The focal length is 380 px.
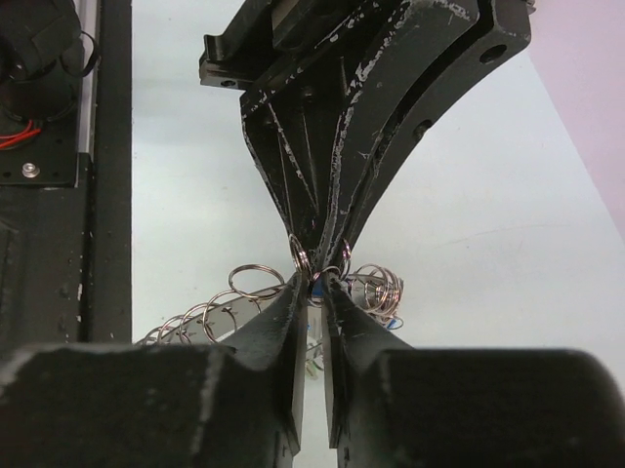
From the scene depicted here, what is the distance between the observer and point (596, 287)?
541mm

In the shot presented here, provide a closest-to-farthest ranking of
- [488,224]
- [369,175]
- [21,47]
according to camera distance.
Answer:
[369,175] → [21,47] → [488,224]

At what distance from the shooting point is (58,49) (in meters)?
0.329

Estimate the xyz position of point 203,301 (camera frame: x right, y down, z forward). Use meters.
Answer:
(-0.111, 0.064, 0.375)

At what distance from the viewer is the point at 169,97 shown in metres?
0.460

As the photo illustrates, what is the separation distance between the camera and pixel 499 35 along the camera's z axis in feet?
0.362

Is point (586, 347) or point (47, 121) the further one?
point (586, 347)

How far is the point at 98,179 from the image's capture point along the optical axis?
396 mm

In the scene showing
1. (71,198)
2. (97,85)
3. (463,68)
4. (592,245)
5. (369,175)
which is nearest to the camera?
(463,68)

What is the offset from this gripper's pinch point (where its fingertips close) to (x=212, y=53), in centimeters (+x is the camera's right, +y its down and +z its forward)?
(-4.0, -8.9, 0.0)

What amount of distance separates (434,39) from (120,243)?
35.8 cm

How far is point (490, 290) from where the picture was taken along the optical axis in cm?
48.6

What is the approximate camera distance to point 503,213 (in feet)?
1.798

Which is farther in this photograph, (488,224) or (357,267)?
(488,224)

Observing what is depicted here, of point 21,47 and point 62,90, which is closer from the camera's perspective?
point 21,47

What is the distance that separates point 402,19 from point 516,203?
0.540 meters

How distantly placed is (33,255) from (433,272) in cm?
42.1

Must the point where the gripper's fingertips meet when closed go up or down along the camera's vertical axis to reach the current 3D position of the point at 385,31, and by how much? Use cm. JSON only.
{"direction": "up", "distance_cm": 7.4}

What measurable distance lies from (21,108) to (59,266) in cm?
16.4

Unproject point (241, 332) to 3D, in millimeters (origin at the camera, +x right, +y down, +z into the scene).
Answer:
(-17, 22, 88)

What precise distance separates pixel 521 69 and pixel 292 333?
0.802 metres

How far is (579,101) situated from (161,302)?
73.0 centimetres

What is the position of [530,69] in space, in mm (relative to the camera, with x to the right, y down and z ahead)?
(408, -318, 720)

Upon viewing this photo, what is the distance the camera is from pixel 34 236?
1.144ft

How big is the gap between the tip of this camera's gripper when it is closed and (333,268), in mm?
17

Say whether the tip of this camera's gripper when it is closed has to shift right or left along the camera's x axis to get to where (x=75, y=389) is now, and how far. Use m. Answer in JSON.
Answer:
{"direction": "left", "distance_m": 0.019}

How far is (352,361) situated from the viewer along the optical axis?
65 millimetres
